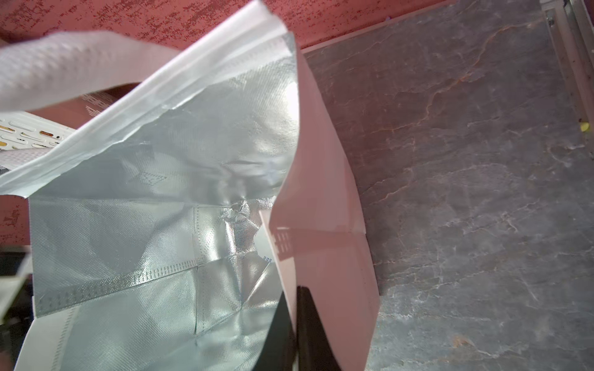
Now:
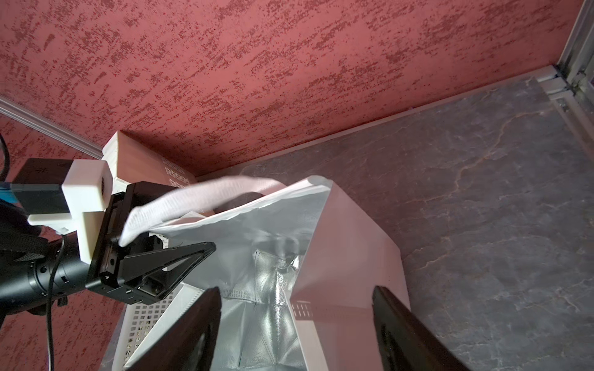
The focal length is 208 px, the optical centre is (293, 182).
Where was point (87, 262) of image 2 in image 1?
out of view
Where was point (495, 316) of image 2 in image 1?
[443, 241]
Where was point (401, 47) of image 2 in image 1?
out of view
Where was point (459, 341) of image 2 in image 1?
[408, 265]
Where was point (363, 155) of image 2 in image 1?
[329, 78]
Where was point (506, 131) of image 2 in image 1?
[488, 48]
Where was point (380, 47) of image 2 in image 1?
out of view
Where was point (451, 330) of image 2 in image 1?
[402, 256]
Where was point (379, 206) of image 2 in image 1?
[344, 136]
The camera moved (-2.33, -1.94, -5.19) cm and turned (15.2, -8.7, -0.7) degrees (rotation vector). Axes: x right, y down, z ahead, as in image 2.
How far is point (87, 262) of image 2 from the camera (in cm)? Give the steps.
Same point in image 1: out of view, so can't triangulate
Estimated depth ≈ 20.0 cm
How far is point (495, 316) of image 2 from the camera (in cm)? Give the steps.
Same point in image 1: (443, 241)
Lens distortion: small, but non-square pixels can throw off triangulation
Estimated depth ≈ 25.8 cm
